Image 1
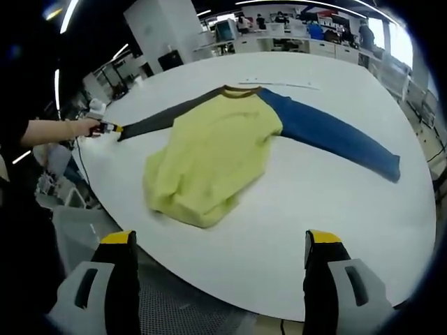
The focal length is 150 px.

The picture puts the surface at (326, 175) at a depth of 20.2 centimetres.
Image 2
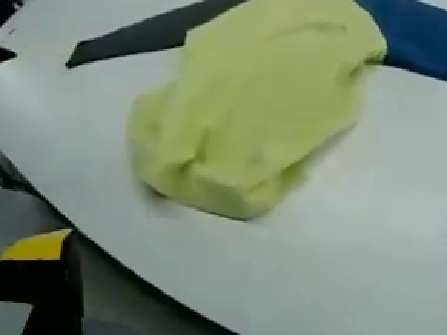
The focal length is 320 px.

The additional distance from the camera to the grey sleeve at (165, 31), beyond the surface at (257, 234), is 25.6 centimetres.
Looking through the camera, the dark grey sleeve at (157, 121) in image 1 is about 47.1 centimetres away.
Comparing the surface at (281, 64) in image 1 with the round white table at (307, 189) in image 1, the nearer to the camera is the round white table at (307, 189) in image 1.
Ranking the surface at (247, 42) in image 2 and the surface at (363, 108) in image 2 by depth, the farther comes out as the surface at (247, 42) in image 2.
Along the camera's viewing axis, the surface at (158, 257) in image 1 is 20.1 centimetres out.
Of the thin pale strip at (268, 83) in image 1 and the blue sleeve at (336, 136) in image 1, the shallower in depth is the blue sleeve.
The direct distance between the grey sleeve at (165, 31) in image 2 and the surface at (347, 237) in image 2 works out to 45.8 centimetres.
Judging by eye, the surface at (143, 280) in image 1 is 19.0 centimetres from the camera.
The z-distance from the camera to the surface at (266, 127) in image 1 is 28.8 centimetres.
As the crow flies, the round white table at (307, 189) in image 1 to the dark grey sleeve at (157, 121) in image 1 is 49.1 centimetres.
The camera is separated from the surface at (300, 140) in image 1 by 25.7 centimetres.
